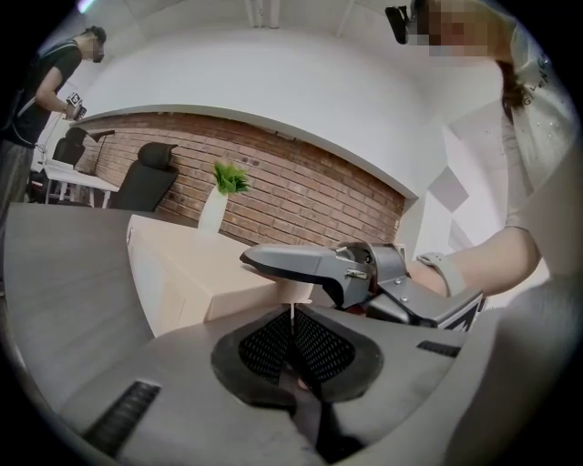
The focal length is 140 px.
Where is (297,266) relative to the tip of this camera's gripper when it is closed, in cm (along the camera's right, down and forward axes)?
(-0.4, -2.8, -0.4)

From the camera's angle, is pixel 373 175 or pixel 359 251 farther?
pixel 373 175

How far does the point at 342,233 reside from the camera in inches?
33.61

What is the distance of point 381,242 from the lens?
894 millimetres

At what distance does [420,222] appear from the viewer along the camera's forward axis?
0.730m

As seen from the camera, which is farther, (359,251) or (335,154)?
(335,154)

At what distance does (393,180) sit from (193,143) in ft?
4.475

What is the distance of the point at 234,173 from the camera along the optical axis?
1.382 feet

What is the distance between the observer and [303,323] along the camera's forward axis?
92mm

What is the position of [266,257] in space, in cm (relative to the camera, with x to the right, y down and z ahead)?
(-2.1, 1.9, 10.7)

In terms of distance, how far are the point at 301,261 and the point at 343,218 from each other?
81.9 cm

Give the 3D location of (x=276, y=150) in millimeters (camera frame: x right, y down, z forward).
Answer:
(-103, -520, 785)

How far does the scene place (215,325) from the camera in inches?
2.56

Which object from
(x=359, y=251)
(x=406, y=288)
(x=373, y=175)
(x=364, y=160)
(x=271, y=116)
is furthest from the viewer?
(x=373, y=175)

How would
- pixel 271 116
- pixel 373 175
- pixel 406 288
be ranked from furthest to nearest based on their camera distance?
pixel 373 175 > pixel 271 116 > pixel 406 288

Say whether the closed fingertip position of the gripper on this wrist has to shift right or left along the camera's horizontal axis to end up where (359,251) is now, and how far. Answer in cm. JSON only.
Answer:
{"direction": "right", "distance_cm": 5.9}

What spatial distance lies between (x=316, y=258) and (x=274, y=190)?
0.752m

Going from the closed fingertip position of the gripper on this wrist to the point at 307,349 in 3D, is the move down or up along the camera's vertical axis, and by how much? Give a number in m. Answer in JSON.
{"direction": "down", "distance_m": 0.033}

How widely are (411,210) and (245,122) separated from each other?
1.324 meters

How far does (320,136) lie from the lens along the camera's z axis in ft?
2.205

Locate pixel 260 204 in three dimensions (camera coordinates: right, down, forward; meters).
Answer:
(-0.188, -0.171, 0.789)

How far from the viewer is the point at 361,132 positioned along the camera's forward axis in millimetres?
697

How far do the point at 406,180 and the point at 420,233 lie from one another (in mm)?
370

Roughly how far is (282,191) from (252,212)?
0.714ft

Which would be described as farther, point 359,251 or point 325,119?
point 325,119

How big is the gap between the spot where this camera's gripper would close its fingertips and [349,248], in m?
0.072

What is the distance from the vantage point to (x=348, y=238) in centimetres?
86.0
